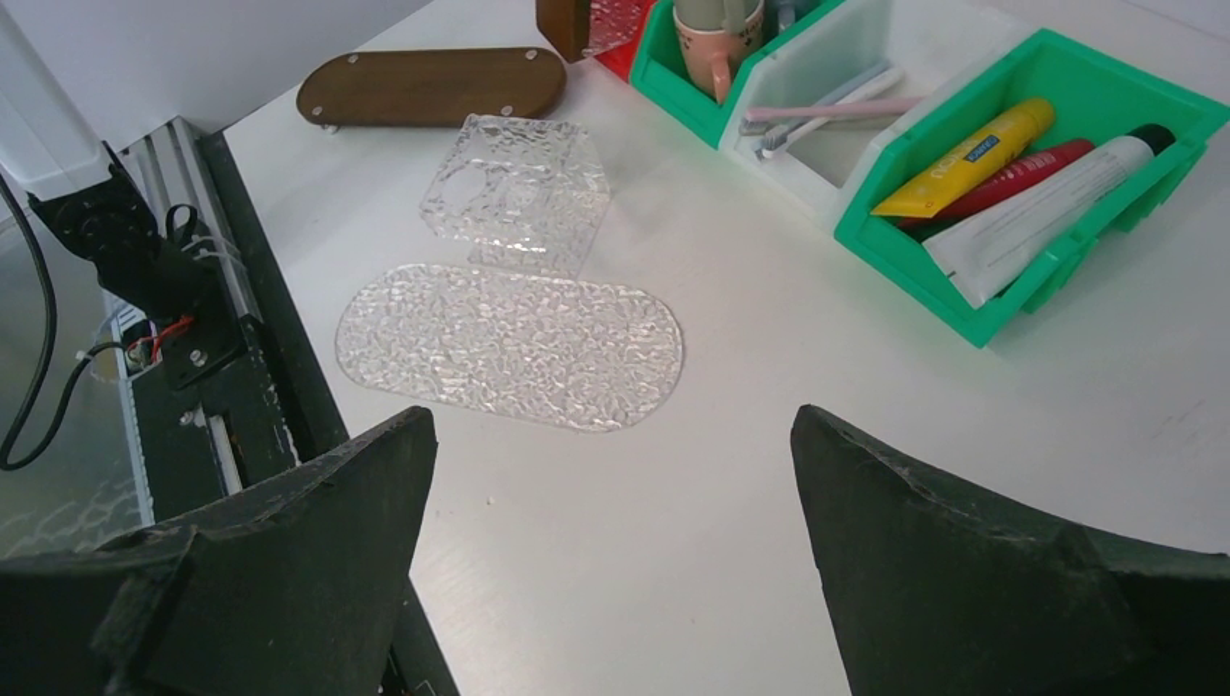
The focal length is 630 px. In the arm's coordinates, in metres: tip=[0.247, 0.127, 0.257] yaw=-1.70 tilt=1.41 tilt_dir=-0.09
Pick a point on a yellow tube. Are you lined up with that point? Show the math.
Yellow tube: pixel (1005, 137)
Where the gripper would land if lowered straight down: (726, 581)
Gap right in the picture ≈ 0.209 m
Gap up in the picture ≈ 0.257 m
Picture right, in the arm's axes = (cos(yaw), sin(yaw)) = (cos(-1.70), sin(-1.70)) = (-0.129, -0.992)
Picture up, in the arm's axes = (-sin(yaw), cos(yaw)) = (0.992, -0.129)
Move = gap right × picture right + gap up × picture up = 0.209 × (-0.129, -0.992) + 0.257 × (0.992, -0.129) = (0.228, -0.240) m
Target = tip + move = (0.247, 0.127) + (0.228, -0.240) = (0.475, -0.113) m
Distance to move = √(0.228² + (-0.240)²) = 0.331 m
Lined up (within 0.02 m)? 0.331 ≥ 0.02, so no
